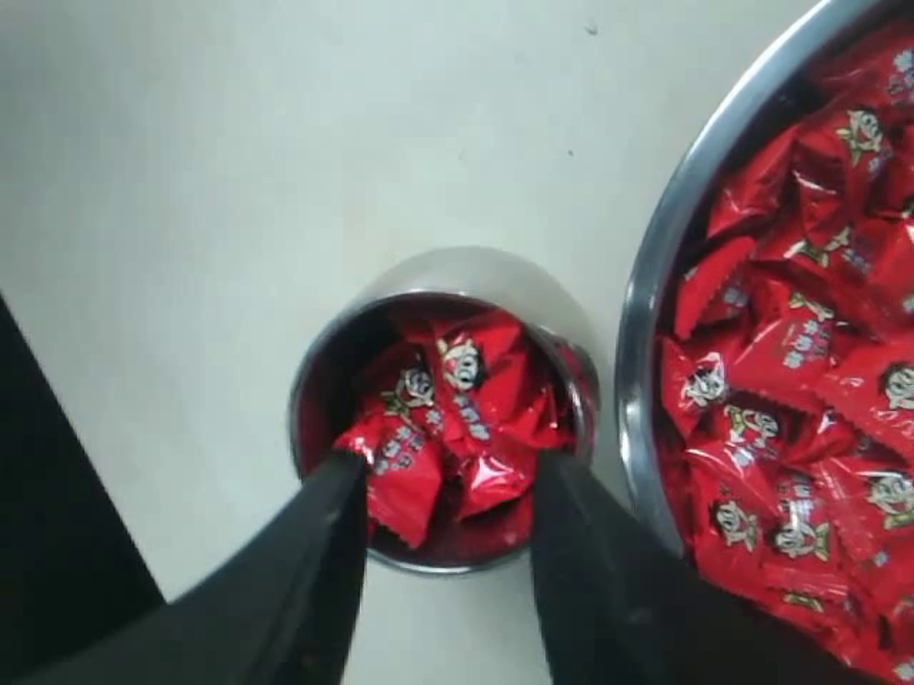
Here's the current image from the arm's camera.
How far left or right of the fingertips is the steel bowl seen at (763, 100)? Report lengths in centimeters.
right 7.4 centimeters
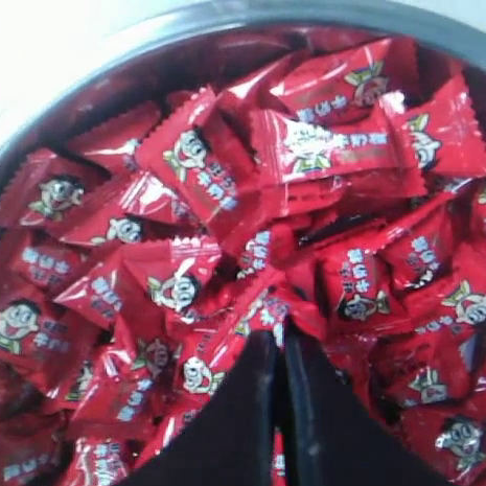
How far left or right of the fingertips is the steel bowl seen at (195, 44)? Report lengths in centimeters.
left 2.3 centimeters
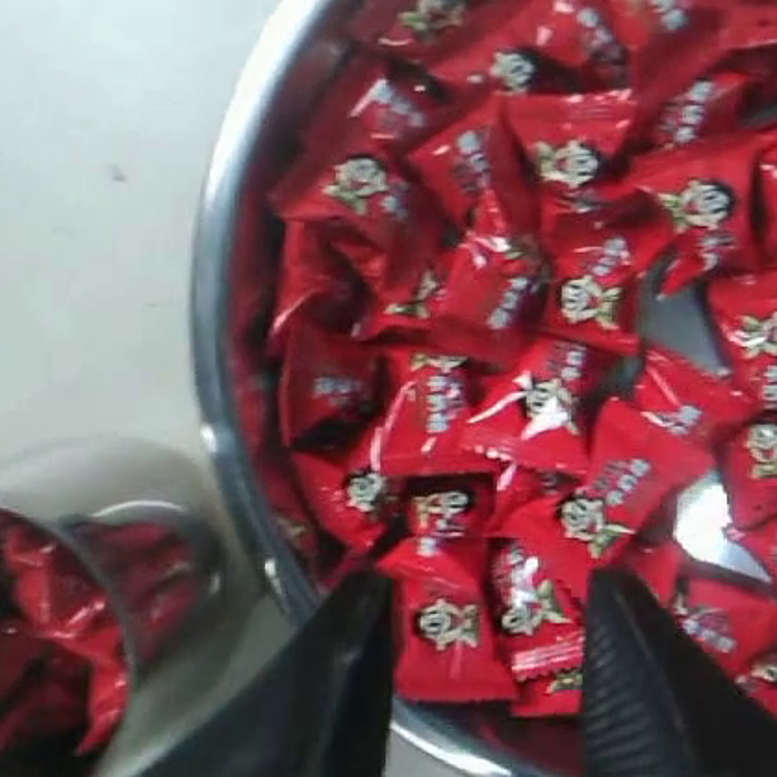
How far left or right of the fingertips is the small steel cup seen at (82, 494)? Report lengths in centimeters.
left 8.4 centimeters
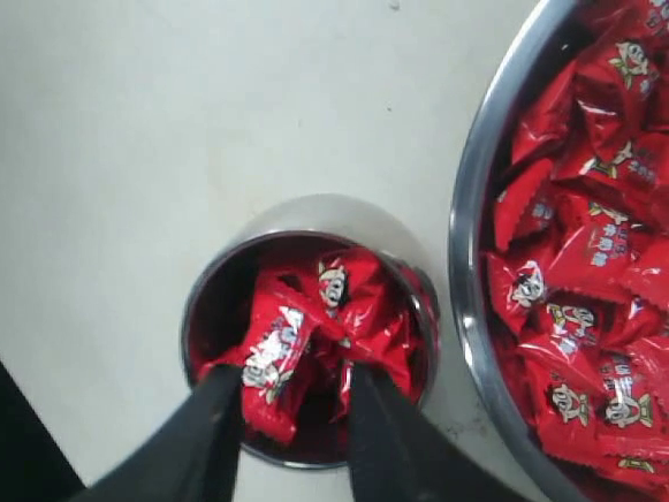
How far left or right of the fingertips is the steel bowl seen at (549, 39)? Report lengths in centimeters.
right 7.2 centimeters
